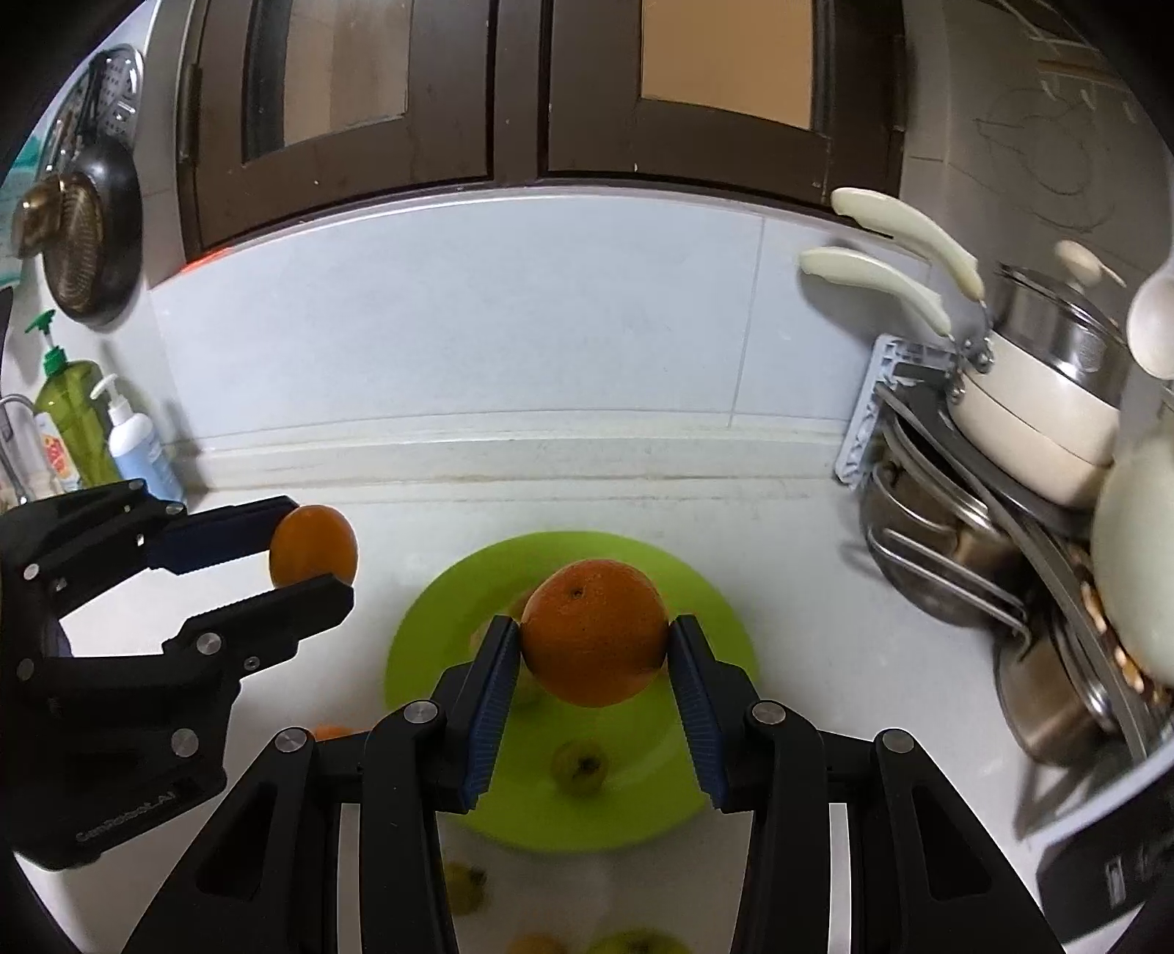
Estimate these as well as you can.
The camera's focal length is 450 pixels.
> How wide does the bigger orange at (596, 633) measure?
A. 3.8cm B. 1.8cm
A
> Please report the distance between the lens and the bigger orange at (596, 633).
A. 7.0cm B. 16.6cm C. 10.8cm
C
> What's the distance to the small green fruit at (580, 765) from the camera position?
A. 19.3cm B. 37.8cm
A
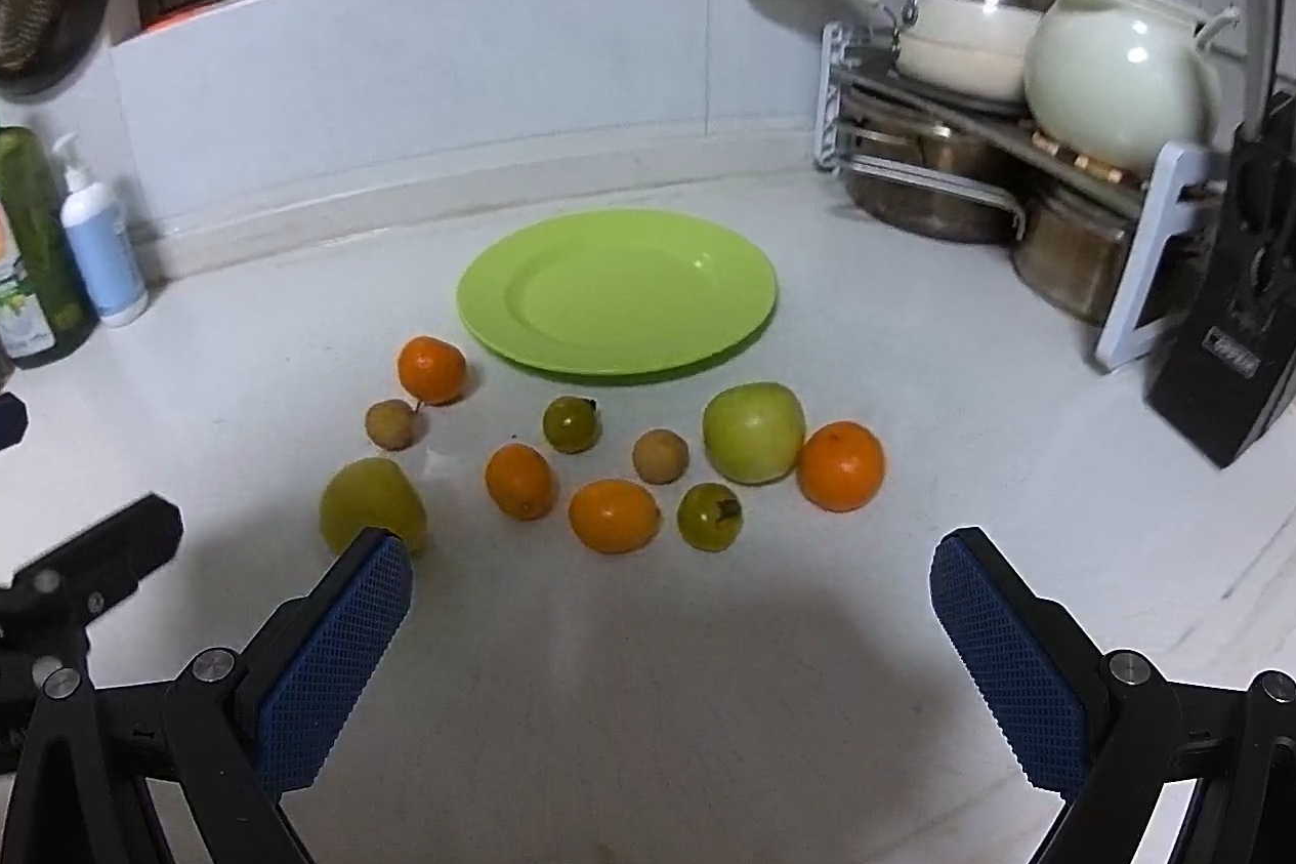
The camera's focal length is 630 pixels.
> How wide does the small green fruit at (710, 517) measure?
2.9cm
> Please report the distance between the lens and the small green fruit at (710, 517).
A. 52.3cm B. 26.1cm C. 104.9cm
B
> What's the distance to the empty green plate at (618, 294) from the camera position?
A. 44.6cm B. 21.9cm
A
